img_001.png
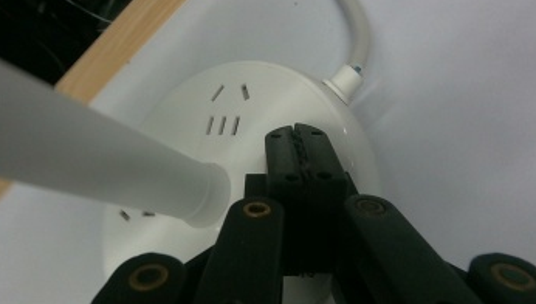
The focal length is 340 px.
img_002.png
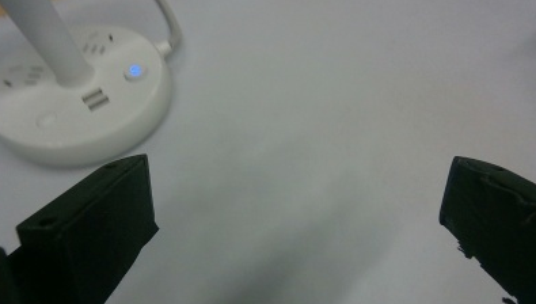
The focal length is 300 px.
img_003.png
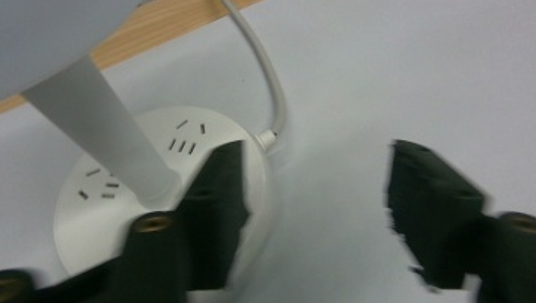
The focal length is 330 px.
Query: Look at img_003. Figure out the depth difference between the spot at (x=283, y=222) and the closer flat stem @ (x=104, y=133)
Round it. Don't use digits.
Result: Seven centimetres
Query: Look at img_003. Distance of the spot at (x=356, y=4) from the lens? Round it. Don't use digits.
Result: Twenty-eight centimetres
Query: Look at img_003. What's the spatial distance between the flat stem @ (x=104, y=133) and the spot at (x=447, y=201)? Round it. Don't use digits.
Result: Eleven centimetres
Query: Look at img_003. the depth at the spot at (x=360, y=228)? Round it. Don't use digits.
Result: Eighteen centimetres
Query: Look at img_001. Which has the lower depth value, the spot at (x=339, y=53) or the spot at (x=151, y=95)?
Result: The spot at (x=339, y=53)
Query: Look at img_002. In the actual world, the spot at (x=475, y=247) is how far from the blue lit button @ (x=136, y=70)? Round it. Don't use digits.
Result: Twenty-one centimetres
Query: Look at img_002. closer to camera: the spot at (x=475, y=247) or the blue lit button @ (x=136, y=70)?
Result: The spot at (x=475, y=247)
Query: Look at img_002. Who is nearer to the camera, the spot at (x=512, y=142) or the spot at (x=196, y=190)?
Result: The spot at (x=196, y=190)
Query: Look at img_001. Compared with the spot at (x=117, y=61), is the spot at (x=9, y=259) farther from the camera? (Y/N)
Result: N
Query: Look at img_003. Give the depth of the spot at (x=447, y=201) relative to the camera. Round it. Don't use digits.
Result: Seven centimetres
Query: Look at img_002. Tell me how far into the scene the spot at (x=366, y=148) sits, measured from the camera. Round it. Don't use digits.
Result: Twenty-two centimetres
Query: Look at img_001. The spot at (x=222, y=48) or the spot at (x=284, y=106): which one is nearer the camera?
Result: The spot at (x=284, y=106)
